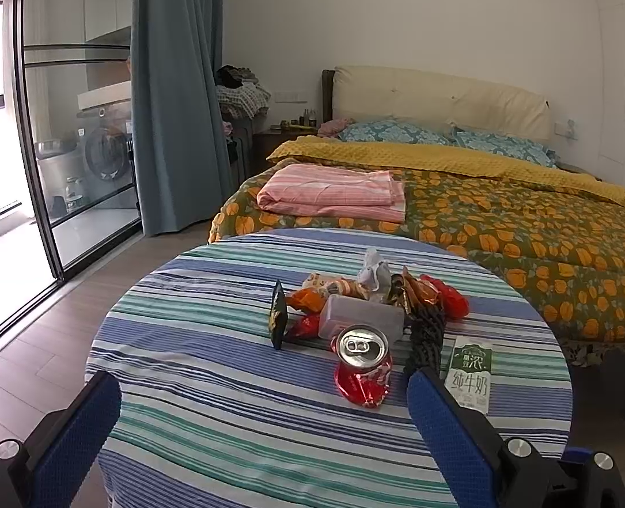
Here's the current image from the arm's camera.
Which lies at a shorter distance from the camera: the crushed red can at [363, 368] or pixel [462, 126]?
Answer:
crushed red can at [363, 368]
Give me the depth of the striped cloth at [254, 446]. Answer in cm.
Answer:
28.2
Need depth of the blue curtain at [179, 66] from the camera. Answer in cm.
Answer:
170.4
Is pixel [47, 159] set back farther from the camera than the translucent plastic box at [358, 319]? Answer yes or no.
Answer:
Yes.
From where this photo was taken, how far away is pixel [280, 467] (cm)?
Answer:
26.2
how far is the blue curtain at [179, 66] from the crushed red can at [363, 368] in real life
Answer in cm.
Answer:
197.9
